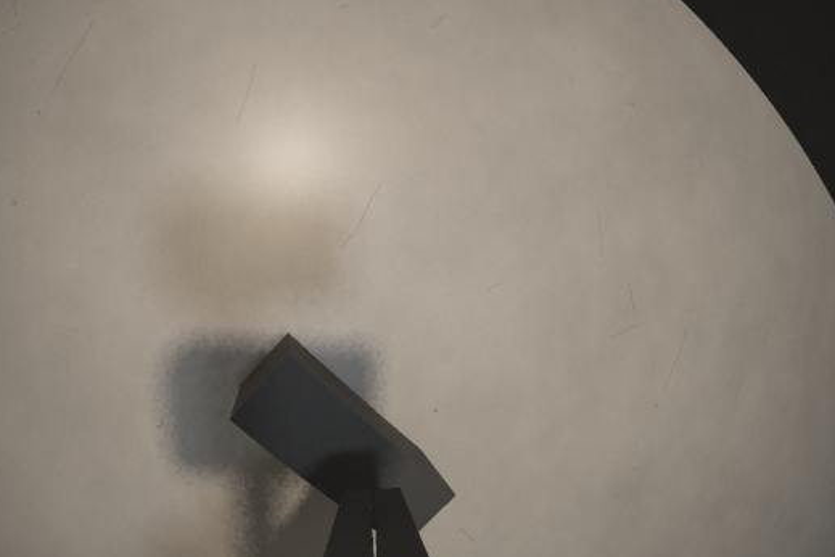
Question: Distance from the jaw tips to the block along the approach axis in cm?
Answer: 2.1

Question: Please estimate the fingertips' distance from point (700, 470). Report lengths in cm.
Answer: 22.8

Question: Distance and direction, both horizontal and vertical, from the gripper's aim to the block in cm? Positive means right and up.
Answer: [-1.0, +0.6]

Question: If we only count the gripper's forward direction, how far is point (330, 332) from the fingertips in cm?
Answer: 6.4

Question: Compute the x-y correction (end-effector frame, no approach) needed to point the gripper at point (330, 332). Report lengths in cm. Use signs: + is right and up.
Answer: [-1.2, +1.4]

